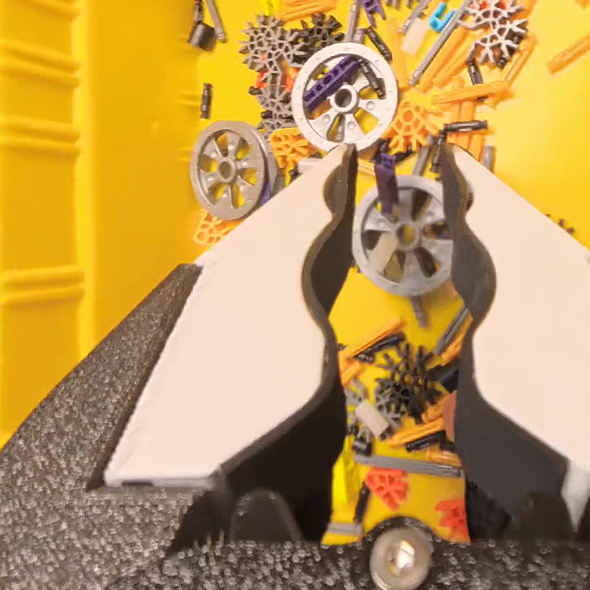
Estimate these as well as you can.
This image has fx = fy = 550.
What's the z-distance of the spot at [444, 168] from the camera?
A) 12 centimetres
B) 27 centimetres
C) 6 centimetres
Answer: A)
I wonder if the spot at [509, 258] is further away from the camera than the spot at [51, 149].
A) Yes
B) No
Answer: B)
farther from camera: the spot at [528, 262] or the spot at [444, 316]?
A) the spot at [528, 262]
B) the spot at [444, 316]
Answer: B)
What depth would a depth sensor at the camera report for the spot at [286, 253]?
A) 1 centimetre
B) 3 centimetres
C) 10 centimetres
D) 5 centimetres
Answer: C)
Along the viewing direction, how far away is the spot at [155, 442]?
A) 7 centimetres
B) 1 centimetre
C) 2 centimetres
D) 4 centimetres
Answer: A)
